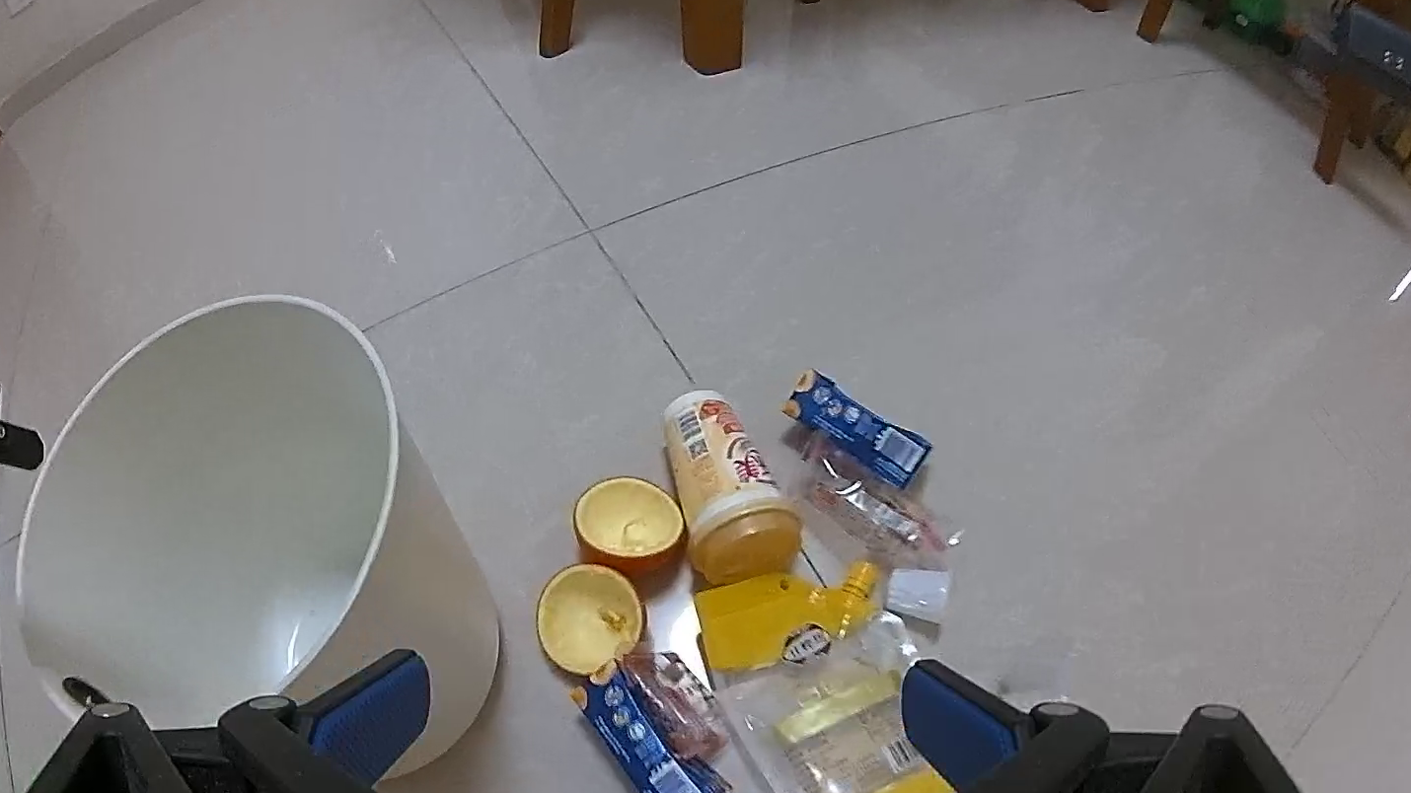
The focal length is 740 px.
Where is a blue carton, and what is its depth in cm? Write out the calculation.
Location: (888, 450)
Opposite edges: (793, 390), (919, 468)
Apparent size = √((919 − 793)² + (468 − 390)²) = 148 px
True size ≈ 11.6 cm
Depth = focal length × true size ÷ apparent size = 740 × 11.6 ÷ 148 = 58.0 cm
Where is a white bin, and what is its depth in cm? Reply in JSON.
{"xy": [241, 525], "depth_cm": 43.8}
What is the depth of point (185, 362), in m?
0.349
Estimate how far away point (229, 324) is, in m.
0.353
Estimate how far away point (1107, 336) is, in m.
0.632
